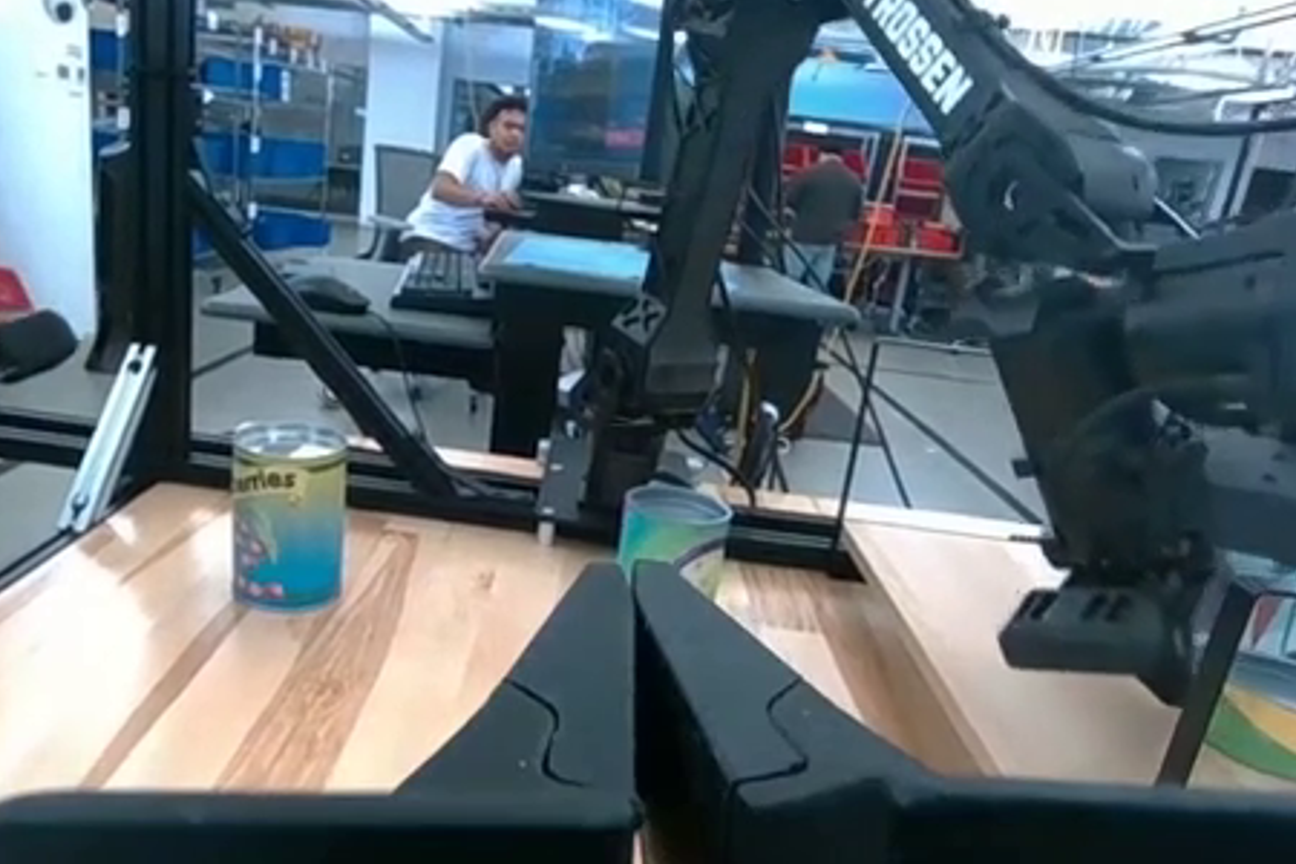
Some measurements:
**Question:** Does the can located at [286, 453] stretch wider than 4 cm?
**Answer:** Yes

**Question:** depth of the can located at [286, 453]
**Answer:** 54.5 cm

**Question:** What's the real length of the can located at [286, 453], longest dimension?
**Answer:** 11.3 cm

